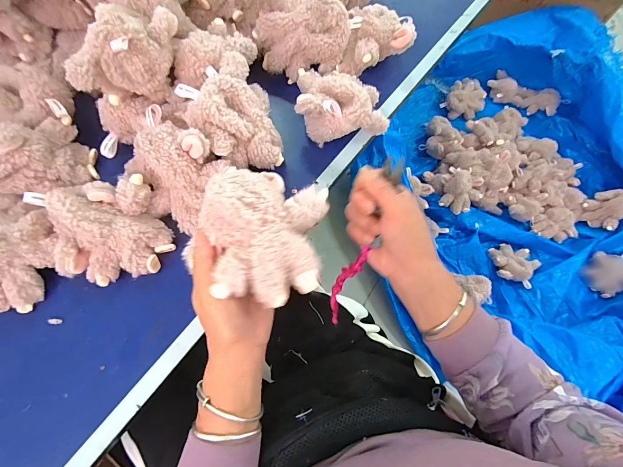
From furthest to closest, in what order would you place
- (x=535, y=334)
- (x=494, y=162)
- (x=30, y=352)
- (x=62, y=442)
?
(x=494, y=162)
(x=535, y=334)
(x=30, y=352)
(x=62, y=442)

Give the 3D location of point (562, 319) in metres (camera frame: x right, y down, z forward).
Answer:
(0.698, 0.238, 0.874)

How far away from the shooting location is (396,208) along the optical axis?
0.317 m

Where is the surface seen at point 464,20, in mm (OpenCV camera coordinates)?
(264, -367, 543)

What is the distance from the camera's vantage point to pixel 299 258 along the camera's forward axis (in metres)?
0.272

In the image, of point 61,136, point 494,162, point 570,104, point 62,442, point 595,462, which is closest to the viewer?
point 595,462

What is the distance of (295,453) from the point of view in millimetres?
303

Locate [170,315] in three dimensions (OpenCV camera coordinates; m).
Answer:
(-0.158, 0.092, 0.353)

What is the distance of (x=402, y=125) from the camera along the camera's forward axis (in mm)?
1094

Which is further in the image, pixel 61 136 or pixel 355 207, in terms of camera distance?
pixel 61 136

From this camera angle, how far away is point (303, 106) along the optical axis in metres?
0.385

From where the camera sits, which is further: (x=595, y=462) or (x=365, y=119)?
(x=365, y=119)

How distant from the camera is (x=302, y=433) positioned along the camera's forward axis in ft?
1.020

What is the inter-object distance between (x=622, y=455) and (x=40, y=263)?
0.539 meters

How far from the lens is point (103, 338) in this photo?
0.343m

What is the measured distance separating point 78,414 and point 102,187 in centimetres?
23.2

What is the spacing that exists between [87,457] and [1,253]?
22.0cm

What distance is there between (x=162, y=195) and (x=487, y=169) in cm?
89.8

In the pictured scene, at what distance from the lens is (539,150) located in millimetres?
1012

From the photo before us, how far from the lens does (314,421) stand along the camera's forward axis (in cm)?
31.6

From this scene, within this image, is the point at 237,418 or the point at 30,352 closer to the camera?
the point at 237,418

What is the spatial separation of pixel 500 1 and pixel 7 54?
144.1 cm

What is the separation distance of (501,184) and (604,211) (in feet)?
0.949
